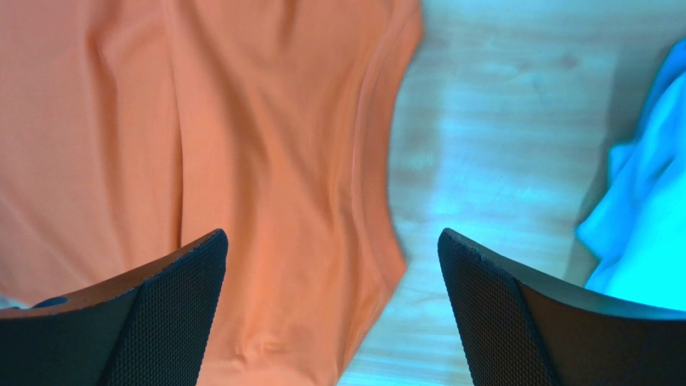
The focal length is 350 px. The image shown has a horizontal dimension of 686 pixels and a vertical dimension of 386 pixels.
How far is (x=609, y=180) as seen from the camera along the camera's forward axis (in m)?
0.241

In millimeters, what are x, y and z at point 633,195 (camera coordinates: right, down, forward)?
(180, 1, 220)

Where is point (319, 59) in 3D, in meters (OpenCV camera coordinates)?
(-0.017, -0.098, 0.257)

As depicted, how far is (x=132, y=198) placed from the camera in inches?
12.01

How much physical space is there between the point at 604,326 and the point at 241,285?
0.952 ft

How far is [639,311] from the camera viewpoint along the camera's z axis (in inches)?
2.54

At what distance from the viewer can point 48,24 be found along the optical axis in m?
0.281

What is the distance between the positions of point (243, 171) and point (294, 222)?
58 mm

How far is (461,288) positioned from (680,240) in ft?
0.541

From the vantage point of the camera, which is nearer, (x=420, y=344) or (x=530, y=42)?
(x=530, y=42)

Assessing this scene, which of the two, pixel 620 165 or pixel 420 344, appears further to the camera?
pixel 420 344

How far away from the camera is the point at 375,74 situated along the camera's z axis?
254 mm

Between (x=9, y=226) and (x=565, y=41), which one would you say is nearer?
(x=565, y=41)

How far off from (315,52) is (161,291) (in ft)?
0.690

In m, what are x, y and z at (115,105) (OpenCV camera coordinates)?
(-0.189, -0.073, 0.288)

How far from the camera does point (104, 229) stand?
31.7 centimetres

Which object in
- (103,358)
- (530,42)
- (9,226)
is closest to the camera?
(103,358)

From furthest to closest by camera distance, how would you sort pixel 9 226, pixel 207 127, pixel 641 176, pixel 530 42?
pixel 9 226 → pixel 207 127 → pixel 530 42 → pixel 641 176

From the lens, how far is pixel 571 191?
0.829 ft

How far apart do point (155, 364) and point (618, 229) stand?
271 millimetres

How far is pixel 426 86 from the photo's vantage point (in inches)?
9.88

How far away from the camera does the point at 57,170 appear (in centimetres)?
31.0

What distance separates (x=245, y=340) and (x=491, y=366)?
0.271m
